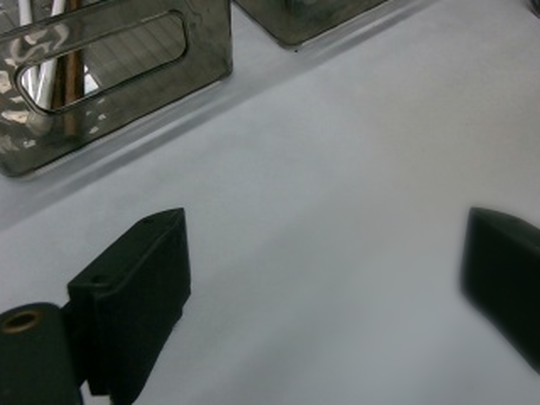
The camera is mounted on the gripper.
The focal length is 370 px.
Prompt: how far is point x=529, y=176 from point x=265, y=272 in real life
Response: Just about 180 millimetres.

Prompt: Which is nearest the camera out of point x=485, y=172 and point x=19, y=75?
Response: Point x=19, y=75 sits closer.

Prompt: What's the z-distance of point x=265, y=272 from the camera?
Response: Approximately 191 millimetres.

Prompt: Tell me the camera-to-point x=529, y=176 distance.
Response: The depth is 223 millimetres.

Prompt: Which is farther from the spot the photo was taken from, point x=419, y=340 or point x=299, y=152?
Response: Point x=299, y=152, I'd say.

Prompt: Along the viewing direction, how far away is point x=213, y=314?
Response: Maybe 180 millimetres.

